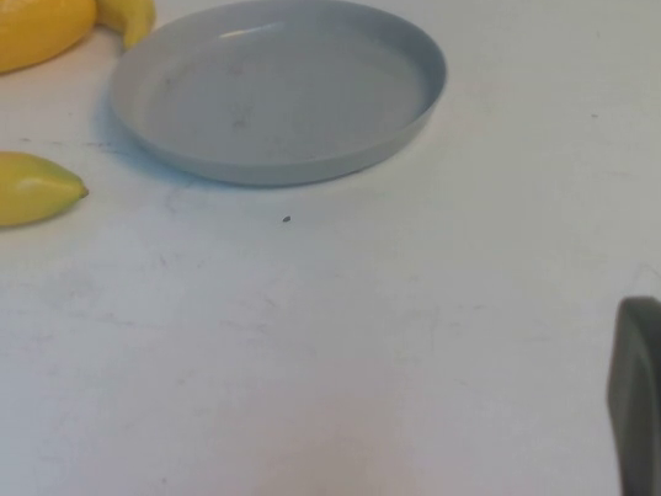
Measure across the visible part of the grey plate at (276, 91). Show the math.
Actual span ~ 19.2 cm
Opposite edges: (107, 92), (441, 92)
Apparent span = 441 - 107 = 334 px
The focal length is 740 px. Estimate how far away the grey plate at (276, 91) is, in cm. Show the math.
Distance from the camera = focal length * actual span / apparent span = 740 * 19.2 / 334 = 42.5 cm
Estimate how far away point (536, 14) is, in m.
0.557
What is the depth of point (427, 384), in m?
0.296
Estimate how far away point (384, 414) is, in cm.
28.6
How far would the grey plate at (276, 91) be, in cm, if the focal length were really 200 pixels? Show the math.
Distance from the camera = focal length * actual span / apparent span = 200 * 19.2 / 334 = 11.5 cm
